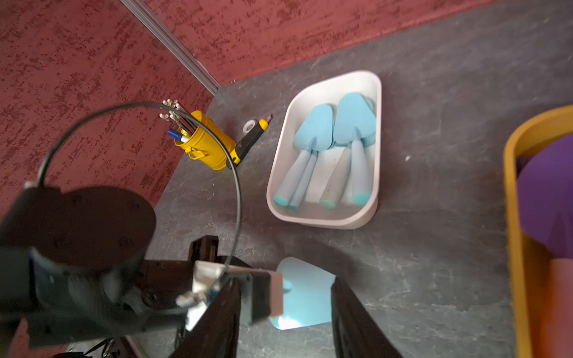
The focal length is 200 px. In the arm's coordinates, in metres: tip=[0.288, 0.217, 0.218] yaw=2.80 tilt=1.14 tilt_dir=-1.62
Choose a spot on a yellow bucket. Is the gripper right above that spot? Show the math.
Yellow bucket: pixel (201, 147)
Going straight down, the gripper lands at: (374, 309)
Gap right in the image ≈ -0.291 m
Gap up in the image ≈ 0.295 m
Image right, in the arm's axes = (cos(yaw), sin(yaw)) = (cos(2.80), sin(2.80)) = (-0.942, 0.335)
Image up, in the arm's axes = (-sin(yaw), cos(yaw)) = (-0.335, -0.942)
Move = gap right × image right + gap up × image up = -0.291 × (-0.942, 0.335) + 0.295 × (-0.335, -0.942) = (0.175, -0.375) m
New position = tip + move = (0.288, 0.217) + (0.175, -0.375) = (0.463, -0.158) m
Length of the move = √(0.175² + (-0.375)²) = 0.414 m
Lined up (within 0.02 m)? 0.414 ≥ 0.02, so no
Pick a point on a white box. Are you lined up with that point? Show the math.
White box: pixel (321, 96)
Going straight down, the gripper lands at: (374, 309)
Gap right in the image ≈ -0.013 m
Gap up in the image ≈ 0.326 m
Image right, in the arm's axes = (cos(yaw), sin(yaw)) = (cos(2.80), sin(2.80)) = (-0.942, 0.335)
Image up, in the arm's axes = (-sin(yaw), cos(yaw)) = (-0.335, -0.942)
Move = gap right × image right + gap up × image up = -0.013 × (-0.942, 0.335) + 0.326 × (-0.335, -0.942) = (-0.097, -0.311) m
New position = tip + move = (0.288, 0.217) + (-0.097, -0.311) = (0.191, -0.094) m
Length of the move = √((-0.097)² + (-0.311)²) = 0.326 m
Lined up (within 0.02 m)? 0.326 ≥ 0.02, so no
